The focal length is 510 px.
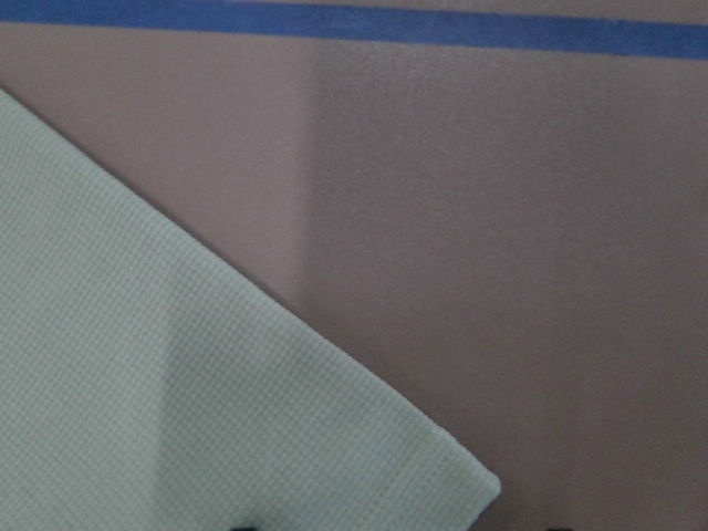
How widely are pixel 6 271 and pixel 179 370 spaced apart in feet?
0.21

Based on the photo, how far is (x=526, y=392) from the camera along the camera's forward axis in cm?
14.8

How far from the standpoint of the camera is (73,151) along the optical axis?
158 mm

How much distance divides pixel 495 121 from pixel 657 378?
0.287ft

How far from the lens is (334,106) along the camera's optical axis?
0.505 ft

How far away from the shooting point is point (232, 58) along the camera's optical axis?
0.513ft

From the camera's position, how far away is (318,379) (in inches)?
5.93

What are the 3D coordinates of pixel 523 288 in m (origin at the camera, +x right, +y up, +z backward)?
(0.049, -0.007, -0.149)

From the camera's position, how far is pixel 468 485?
143 millimetres

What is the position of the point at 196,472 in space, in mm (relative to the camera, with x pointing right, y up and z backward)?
(-47, -62, -151)

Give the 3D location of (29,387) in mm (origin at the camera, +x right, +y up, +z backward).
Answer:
(-101, -39, -158)

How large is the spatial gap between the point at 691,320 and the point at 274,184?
5.01 inches

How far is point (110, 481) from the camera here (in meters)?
0.15

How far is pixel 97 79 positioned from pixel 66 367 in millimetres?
90

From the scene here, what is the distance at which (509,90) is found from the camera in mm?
150

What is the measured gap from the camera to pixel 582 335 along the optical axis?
5.81 inches

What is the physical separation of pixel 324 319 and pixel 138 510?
0.263ft

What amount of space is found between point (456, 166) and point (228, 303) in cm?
7.9
